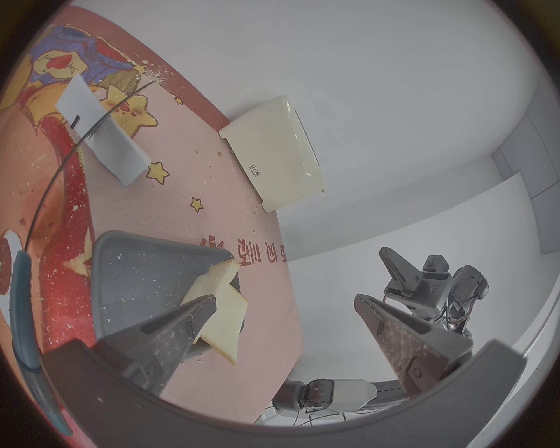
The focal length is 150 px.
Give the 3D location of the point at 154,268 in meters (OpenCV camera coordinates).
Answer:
(-0.113, 0.039, 0.109)

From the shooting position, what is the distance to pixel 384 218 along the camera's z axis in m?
1.015

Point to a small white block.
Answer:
[105,141]

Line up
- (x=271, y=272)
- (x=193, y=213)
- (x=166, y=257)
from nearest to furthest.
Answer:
1. (x=166, y=257)
2. (x=193, y=213)
3. (x=271, y=272)

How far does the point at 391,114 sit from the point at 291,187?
0.464 metres

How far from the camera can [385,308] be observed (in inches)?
2.59

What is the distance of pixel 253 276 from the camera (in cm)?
25.3

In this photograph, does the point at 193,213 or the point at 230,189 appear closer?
the point at 193,213

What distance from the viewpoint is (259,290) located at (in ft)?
0.833

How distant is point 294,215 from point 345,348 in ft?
3.468

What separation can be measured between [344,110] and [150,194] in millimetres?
508

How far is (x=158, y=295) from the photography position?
0.103 meters

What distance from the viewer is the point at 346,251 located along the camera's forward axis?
36.95 inches

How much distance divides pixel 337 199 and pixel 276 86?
841 millimetres

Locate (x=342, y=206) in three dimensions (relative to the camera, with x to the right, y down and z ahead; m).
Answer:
(0.486, -0.141, 1.165)

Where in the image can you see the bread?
[219, 309]

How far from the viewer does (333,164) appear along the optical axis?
62.2 cm

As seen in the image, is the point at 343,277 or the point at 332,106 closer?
the point at 332,106

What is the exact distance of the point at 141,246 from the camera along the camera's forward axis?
0.101 metres
